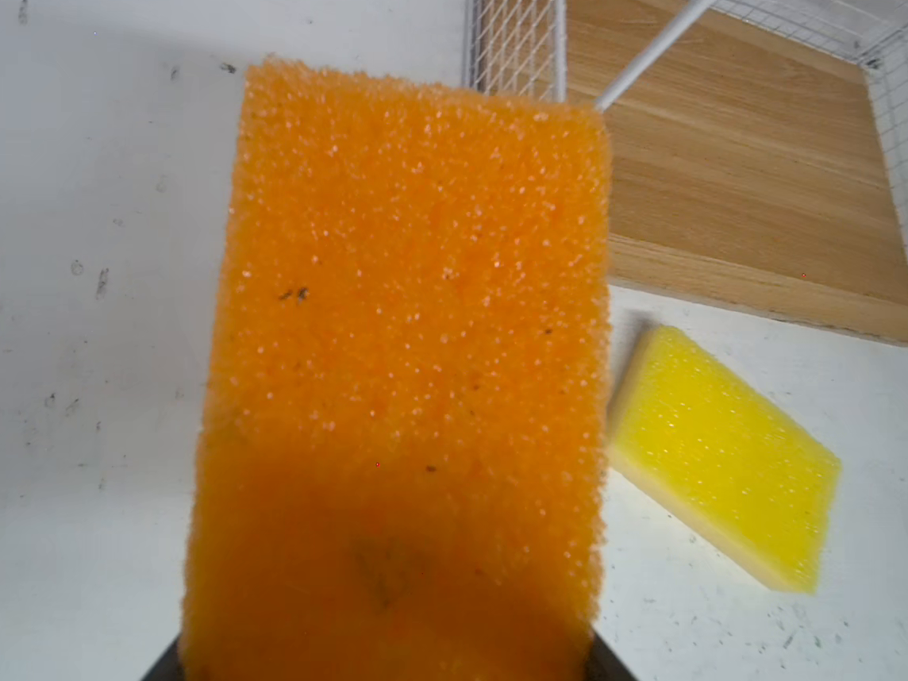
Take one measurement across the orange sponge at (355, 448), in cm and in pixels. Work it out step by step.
Real size ≈ 6.3 cm
Edges: (201, 441), (606, 462)
Apparent size = √((606 - 201)² + (462 - 441)²) = 406 px
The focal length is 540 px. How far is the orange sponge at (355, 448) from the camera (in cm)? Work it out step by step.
Depth = focal length × real size / apparent size = 540 × 6.3 / 406 = 8.4 cm
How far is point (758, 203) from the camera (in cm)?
30.5
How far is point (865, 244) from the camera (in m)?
0.323
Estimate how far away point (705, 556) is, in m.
0.256
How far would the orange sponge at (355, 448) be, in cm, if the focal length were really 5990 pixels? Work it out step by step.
Depth = focal length × real size / apparent size = 5990 × 6.3 / 406 = 92.9 cm
